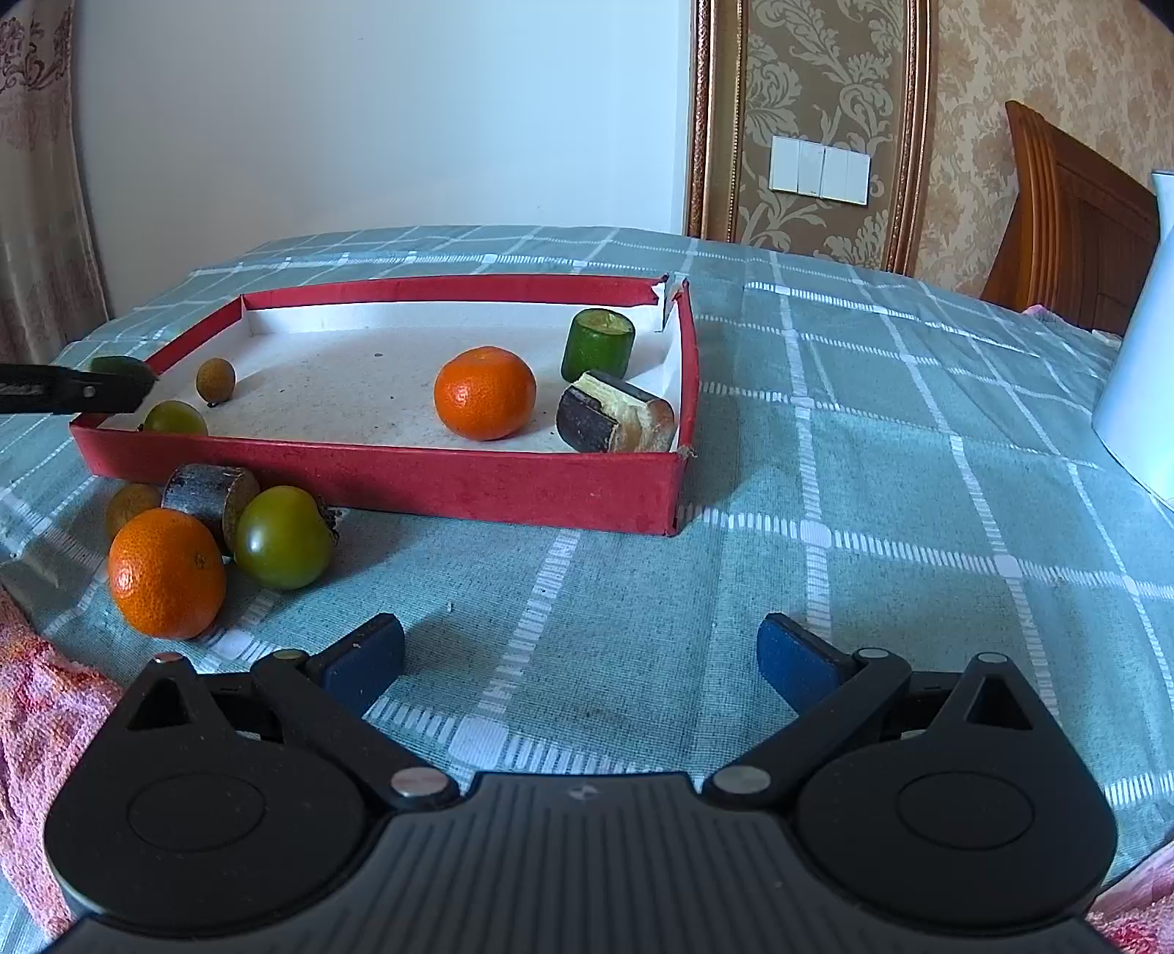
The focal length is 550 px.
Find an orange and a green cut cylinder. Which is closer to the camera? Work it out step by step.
Orange: pixel (165, 568), depth ≈ 12.8 cm
Green cut cylinder: pixel (601, 336), depth ≈ 25.8 cm
Depths: 12.8 < 25.8
Closer: orange
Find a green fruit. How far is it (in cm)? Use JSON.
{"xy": [287, 538], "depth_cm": 15.5}
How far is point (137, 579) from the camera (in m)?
0.122
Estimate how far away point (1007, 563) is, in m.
0.176
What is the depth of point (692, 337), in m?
0.251
